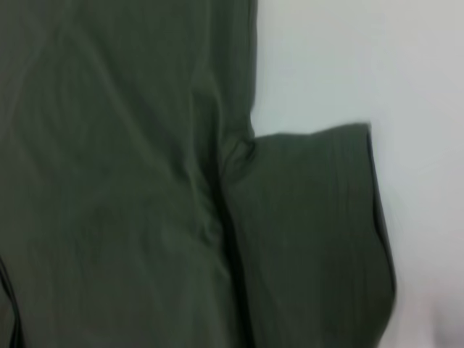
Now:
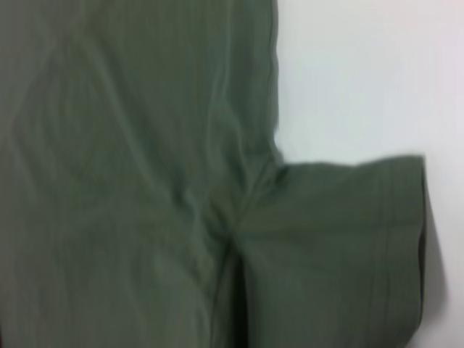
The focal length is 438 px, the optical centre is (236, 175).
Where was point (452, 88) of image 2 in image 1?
[435, 28]
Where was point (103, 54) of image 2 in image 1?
[89, 33]
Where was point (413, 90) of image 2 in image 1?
[397, 35]
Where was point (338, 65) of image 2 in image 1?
[322, 18]
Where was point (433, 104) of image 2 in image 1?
[417, 46]
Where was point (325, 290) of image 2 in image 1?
[325, 238]
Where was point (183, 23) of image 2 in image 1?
out of view
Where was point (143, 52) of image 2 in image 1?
[128, 26]
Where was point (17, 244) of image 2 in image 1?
[25, 229]
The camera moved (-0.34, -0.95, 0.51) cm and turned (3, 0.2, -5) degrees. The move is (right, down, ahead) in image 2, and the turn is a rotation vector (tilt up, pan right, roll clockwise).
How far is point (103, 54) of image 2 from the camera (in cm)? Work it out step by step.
In image 1: (89, 33)
Lens distortion: small
With the camera's turn undone = (89, 33) rotated by (-3, -0.2, 5) degrees = (101, 46)
Shift in y = 46 − 54 = -8 px, too small to triangulate
Estimated depth ≈ 42.9 cm
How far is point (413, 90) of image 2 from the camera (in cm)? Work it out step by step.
In image 1: (397, 35)
Lens distortion: small
With the camera's turn undone = (397, 35) rotated by (-3, -0.2, 5) degrees = (403, 74)
Shift in y = 74 − 90 = -16 px
Pixels from centre = 74 − 175 = -101 px
Depth = (focal length × move down − pixels from centre × move ahead) ÷ shift = (438 × (-0.95) − (-101) × 0.51) ÷ (-16) = (-416.1 − (-51.51)) ÷ (-16) = -364.59 ÷ (-16) = 22.8 cm
